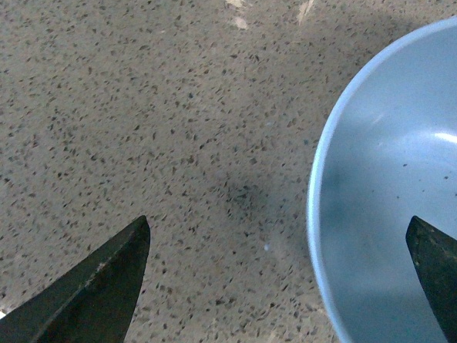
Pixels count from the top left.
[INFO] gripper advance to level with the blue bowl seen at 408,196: 3.9 cm
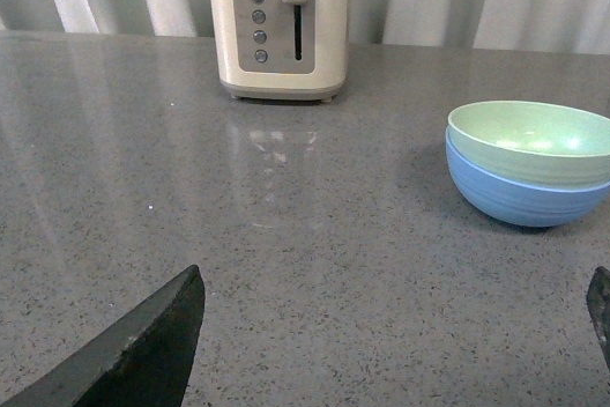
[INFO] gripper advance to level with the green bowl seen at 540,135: 29.8 cm
